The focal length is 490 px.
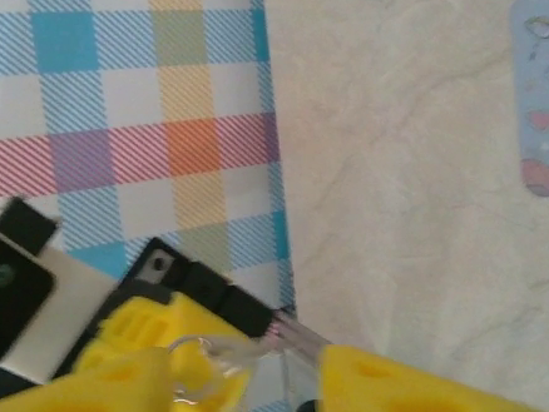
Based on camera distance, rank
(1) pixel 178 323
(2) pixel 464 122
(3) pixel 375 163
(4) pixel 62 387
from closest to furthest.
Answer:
(4) pixel 62 387, (1) pixel 178 323, (2) pixel 464 122, (3) pixel 375 163

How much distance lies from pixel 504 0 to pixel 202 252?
1.863 ft

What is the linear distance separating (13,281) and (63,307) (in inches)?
0.97

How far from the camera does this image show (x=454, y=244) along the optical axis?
1.628 feet

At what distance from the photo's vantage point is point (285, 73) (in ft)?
2.379

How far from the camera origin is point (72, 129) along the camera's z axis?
27.61 inches

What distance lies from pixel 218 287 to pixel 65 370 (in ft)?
0.233

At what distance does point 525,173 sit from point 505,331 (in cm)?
19.1

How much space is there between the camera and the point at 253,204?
0.851 metres

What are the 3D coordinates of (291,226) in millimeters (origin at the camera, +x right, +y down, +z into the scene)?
(26, 31, 789)

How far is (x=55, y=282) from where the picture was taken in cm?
19.0

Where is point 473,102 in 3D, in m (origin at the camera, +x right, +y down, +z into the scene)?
(0.176, -0.093, 0.447)

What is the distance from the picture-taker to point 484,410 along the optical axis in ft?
0.229

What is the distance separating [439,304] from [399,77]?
0.241 m

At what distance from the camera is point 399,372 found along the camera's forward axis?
0.081 m

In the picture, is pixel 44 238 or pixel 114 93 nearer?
pixel 44 238

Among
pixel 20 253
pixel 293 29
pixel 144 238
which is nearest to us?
pixel 20 253

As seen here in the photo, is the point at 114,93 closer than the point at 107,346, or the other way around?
the point at 107,346

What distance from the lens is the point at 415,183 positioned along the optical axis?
1.734 ft

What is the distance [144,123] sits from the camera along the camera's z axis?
750mm

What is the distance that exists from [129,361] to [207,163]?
733mm

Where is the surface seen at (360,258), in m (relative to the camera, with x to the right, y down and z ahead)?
(0.108, 0.066, 0.639)
